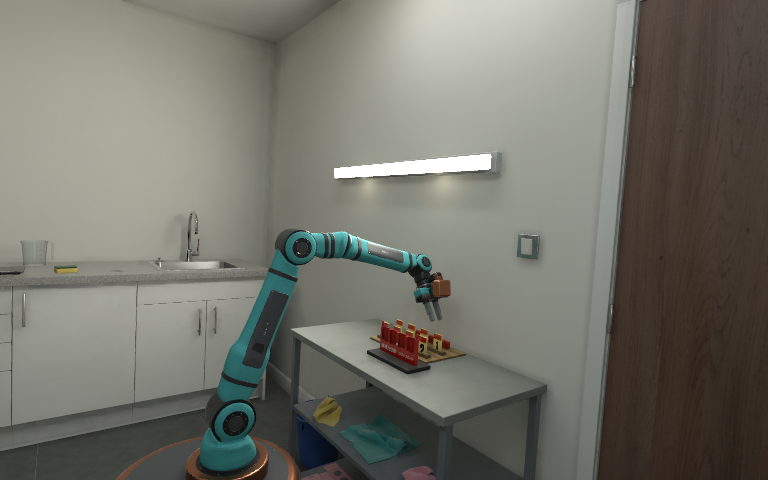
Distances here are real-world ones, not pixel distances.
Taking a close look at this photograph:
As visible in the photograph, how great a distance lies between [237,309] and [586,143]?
229.4 centimetres

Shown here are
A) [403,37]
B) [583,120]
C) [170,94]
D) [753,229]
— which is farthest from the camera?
[170,94]

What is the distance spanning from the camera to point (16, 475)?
206.5cm

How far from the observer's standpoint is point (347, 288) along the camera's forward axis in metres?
2.56

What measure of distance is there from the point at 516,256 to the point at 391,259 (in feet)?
1.53

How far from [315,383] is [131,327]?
114.2 centimetres

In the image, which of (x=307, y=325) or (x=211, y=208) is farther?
(x=211, y=208)

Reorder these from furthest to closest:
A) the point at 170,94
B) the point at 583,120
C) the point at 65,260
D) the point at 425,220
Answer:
the point at 170,94 → the point at 65,260 → the point at 425,220 → the point at 583,120

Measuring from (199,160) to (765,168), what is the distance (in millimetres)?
3135

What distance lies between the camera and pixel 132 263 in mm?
2854

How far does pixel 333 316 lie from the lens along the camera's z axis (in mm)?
2681

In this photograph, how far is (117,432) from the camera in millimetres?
2496

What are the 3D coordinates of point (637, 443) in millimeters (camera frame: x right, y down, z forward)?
(738, 592, 1277)

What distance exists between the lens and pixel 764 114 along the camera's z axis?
1055 mm

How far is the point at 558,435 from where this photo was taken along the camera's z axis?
1.48 metres

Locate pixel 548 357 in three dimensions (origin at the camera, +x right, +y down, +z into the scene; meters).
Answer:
(0.566, 0.404, 1.508)

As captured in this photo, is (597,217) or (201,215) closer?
(597,217)

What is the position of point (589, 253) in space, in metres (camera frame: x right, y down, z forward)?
(0.654, 0.043, 1.396)

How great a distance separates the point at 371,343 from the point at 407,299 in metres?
0.35

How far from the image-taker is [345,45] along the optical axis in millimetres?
2601

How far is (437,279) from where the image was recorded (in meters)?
1.72

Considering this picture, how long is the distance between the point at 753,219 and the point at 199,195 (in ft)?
10.23

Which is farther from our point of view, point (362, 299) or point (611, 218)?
point (362, 299)
